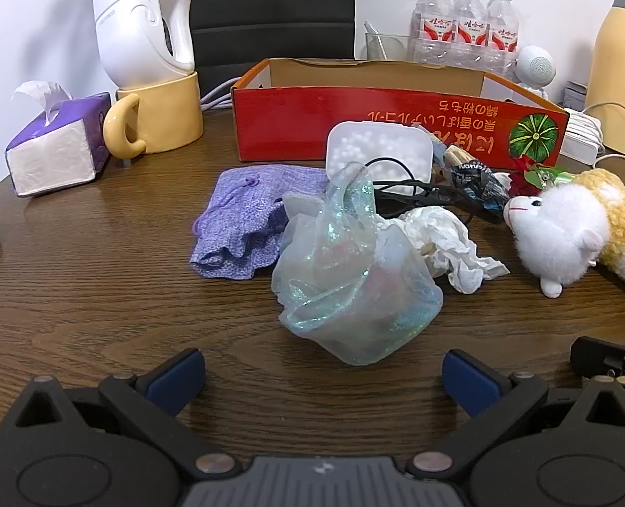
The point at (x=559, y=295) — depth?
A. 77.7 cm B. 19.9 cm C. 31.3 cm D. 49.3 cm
B.
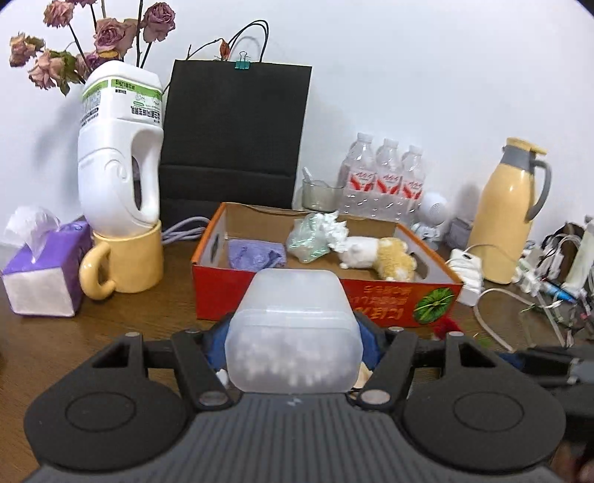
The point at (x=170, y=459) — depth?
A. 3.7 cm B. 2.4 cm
A.
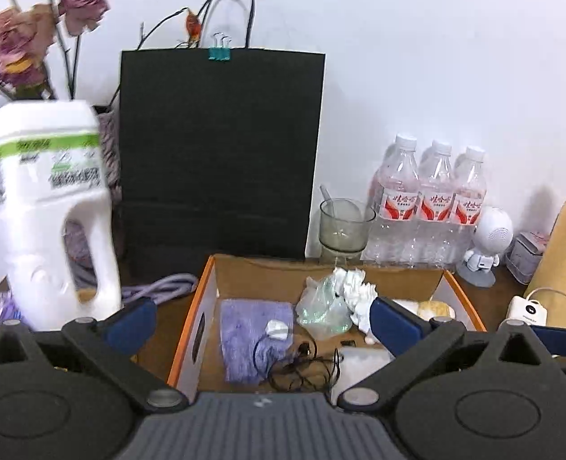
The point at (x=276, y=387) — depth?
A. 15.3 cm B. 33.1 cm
B.
